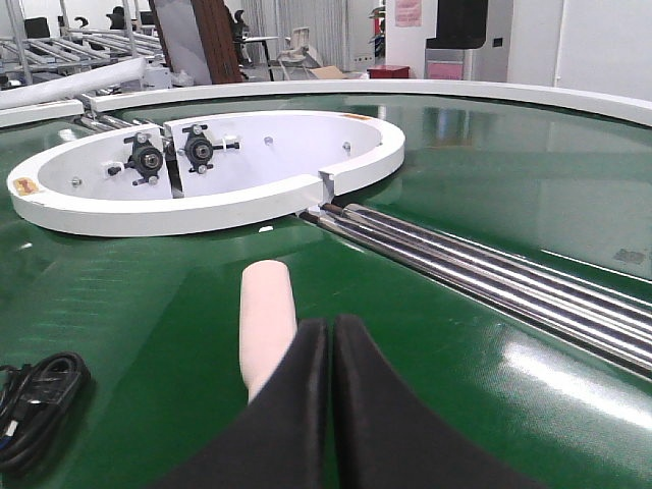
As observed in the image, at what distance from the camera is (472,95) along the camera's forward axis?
1410 mm

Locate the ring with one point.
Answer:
(205, 209)

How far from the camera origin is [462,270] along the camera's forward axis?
500mm

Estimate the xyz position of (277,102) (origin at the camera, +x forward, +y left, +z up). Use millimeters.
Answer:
(1555, 150, 389)

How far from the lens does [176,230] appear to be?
600mm

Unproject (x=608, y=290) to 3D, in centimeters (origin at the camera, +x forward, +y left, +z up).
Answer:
(45.3, -25.2, -5.6)

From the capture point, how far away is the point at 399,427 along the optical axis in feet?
0.24

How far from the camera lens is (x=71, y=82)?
5.926 feet

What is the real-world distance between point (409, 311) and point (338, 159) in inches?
26.62

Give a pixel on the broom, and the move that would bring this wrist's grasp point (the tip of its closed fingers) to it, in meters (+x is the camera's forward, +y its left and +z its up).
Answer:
(266, 307), offset (0.228, 0.041, -0.025)

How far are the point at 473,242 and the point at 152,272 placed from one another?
13.70 inches

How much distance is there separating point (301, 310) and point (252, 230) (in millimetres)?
195

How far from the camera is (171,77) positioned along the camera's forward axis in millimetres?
2078

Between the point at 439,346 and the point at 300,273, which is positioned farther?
the point at 300,273

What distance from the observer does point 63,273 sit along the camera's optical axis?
1.756 ft

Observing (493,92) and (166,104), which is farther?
(166,104)

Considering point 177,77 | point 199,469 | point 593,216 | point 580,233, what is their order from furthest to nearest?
point 177,77, point 593,216, point 580,233, point 199,469

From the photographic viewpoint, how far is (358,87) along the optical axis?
162.1 centimetres

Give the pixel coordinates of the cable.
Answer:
(36,402)

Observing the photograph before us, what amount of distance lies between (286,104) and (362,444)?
4.924 feet
